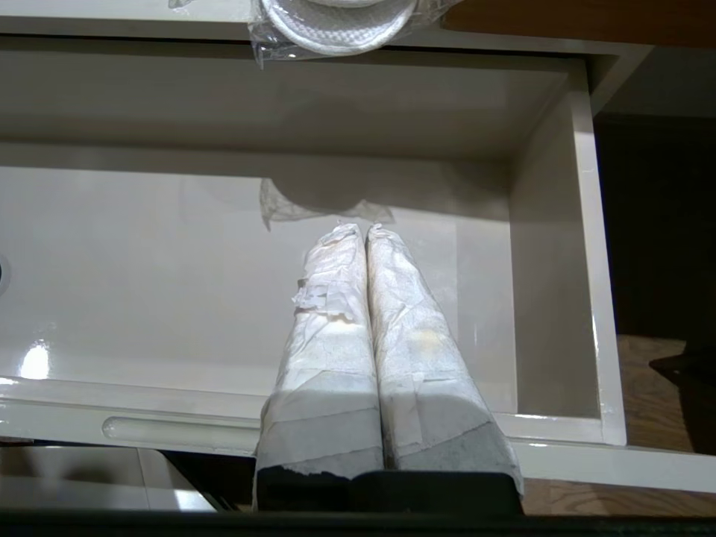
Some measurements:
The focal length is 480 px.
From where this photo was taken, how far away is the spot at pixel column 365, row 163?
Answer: approx. 0.495m
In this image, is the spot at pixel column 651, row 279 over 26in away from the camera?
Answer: yes
